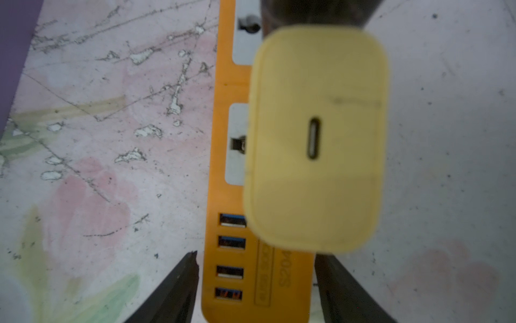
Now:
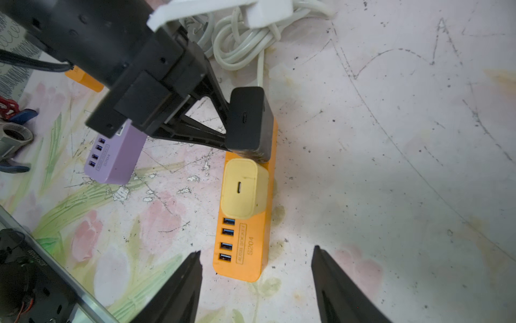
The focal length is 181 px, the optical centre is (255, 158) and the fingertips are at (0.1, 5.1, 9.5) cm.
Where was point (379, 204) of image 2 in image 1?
[505, 171]
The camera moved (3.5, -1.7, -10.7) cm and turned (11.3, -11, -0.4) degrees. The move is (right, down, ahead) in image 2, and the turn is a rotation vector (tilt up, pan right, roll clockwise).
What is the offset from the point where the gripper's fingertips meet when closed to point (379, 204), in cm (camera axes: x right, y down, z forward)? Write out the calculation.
Same point in image 1: (505, 171)
Lens distortion: small
Corrected for the turn = (505, 171) rotated by (-11.3, 11, 0.4) degrees = (662, 224)
Shift in x = 662 - 379 = 283 px
Pixels from centre = 662 - 255 = 407 px
Depth = (focal length * move right - pixels from centre * move ahead) / shift = (181 * 3.5 - 407 * (-10.7)) / 283 = (633.5 - (-4354.9)) / 283 = 4988.4 / 283 = 17.6 cm
Right of the camera: about 12.1 cm
Down from the camera: about 4.2 cm
Offset = (right, down, depth) - fingertips = (12.1, 4.2, 17.6) - (0.1, 5.1, 9.5) = (12.0, -0.9, 8.1) cm
Is that point where the fingertips would close? no
